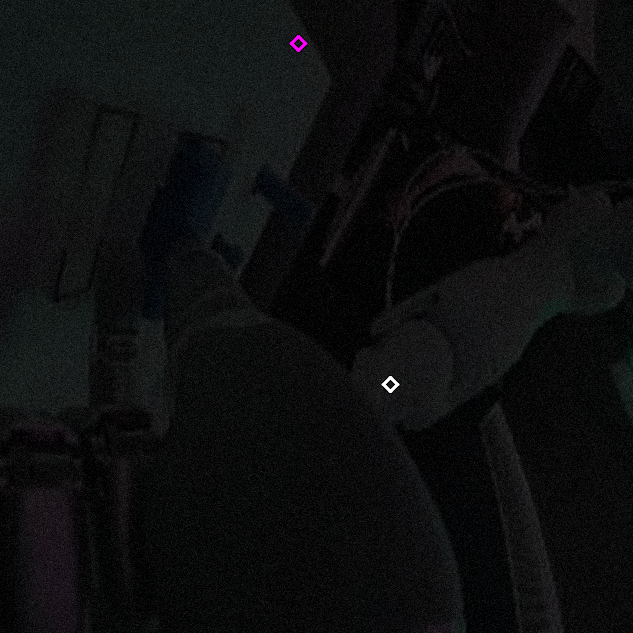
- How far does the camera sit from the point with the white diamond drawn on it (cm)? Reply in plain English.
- Close to 37.9 cm.
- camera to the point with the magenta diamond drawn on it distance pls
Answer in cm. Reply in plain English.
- Its depth is about 21.2 cm.
